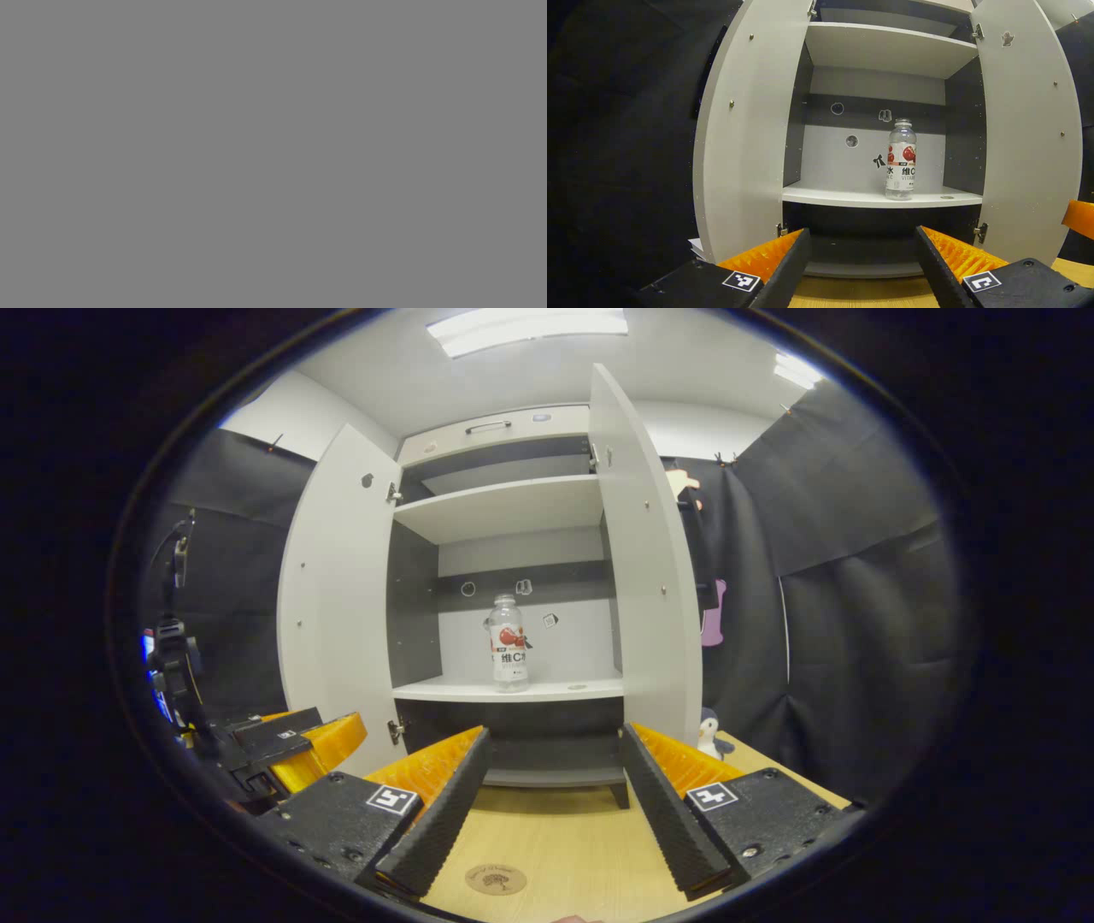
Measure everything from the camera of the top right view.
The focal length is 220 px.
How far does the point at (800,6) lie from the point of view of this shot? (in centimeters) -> 34.6 centimeters
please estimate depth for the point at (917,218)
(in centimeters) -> 64.3 centimeters
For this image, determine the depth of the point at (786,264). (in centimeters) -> 10.9 centimeters
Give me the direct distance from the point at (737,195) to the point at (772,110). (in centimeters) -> 16.9 centimeters
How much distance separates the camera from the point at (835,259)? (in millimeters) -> 485 millimeters
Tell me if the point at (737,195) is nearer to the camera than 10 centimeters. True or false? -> False
